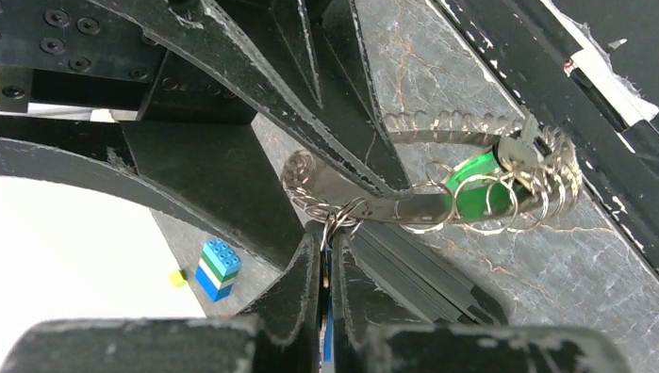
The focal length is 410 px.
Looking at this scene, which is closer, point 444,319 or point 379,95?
point 444,319

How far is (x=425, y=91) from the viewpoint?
405 mm

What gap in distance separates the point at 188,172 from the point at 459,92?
0.301 metres

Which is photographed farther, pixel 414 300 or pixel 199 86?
pixel 414 300

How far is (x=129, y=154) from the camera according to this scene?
14.4 cm

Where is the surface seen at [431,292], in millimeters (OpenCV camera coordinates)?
(93, 97, 371)

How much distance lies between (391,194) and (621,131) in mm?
278

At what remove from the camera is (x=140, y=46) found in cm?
13.4

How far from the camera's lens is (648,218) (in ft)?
1.011

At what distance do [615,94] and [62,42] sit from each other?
0.348 m

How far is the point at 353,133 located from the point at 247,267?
1.947ft

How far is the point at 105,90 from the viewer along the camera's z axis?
0.492 feet

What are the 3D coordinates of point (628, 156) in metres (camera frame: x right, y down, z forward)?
(0.229, -0.023, 0.308)

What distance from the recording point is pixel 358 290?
91mm

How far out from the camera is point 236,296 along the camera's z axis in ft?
2.379

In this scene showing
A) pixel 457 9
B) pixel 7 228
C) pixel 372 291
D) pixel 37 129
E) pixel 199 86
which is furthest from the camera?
pixel 7 228

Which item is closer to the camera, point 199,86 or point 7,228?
point 199,86

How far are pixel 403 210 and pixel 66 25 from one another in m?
0.121

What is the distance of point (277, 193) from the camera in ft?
0.556

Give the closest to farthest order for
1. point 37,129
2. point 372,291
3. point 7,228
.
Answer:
point 372,291 < point 37,129 < point 7,228

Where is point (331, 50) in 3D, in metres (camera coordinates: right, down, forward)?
(0.001, -0.048, 0.145)

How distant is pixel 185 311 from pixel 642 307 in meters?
0.759

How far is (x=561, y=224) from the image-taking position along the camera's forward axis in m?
0.350
